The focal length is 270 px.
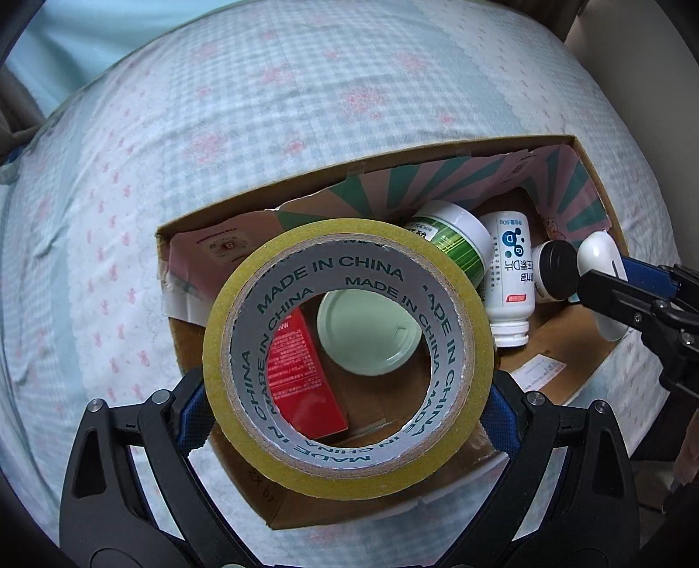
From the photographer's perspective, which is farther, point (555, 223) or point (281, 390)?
point (555, 223)

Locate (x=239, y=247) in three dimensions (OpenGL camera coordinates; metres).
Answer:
(-0.069, 0.012, -0.158)

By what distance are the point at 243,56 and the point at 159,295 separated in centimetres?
31.3

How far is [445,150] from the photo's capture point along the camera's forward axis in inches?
5.34

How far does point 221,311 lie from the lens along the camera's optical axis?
82 millimetres

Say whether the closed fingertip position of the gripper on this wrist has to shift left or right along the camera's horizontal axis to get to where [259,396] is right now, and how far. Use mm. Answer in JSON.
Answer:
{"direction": "left", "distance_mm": 32}

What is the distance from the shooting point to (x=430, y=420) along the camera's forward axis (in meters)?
0.073

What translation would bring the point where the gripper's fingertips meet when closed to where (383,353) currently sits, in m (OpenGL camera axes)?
(0.022, -0.020, -0.033)

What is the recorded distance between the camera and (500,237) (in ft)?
0.595

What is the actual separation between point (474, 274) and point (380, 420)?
0.134 metres

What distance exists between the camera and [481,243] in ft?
0.516

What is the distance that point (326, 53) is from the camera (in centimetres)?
25.9

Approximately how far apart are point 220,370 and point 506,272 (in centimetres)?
18.9

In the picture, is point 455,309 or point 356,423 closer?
point 455,309

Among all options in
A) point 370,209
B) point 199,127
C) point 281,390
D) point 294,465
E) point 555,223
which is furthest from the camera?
point 199,127

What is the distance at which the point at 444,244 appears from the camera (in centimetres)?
15.5

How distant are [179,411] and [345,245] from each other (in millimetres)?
80

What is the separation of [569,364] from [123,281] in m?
0.389

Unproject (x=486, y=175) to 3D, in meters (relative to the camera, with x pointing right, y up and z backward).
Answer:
(0.097, 0.065, -0.166)

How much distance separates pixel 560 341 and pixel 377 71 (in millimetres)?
337

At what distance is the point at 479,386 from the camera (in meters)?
0.073

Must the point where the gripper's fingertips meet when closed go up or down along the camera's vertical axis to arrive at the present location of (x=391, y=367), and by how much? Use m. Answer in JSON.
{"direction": "down", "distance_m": 0.029}

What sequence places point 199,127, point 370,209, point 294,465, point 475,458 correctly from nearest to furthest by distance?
1. point 294,465
2. point 475,458
3. point 370,209
4. point 199,127

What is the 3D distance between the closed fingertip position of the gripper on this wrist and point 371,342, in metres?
0.038

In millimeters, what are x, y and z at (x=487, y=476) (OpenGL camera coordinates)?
(136, -207, -179)

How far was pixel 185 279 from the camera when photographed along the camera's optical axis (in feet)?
0.407

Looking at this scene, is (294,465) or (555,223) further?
(555,223)
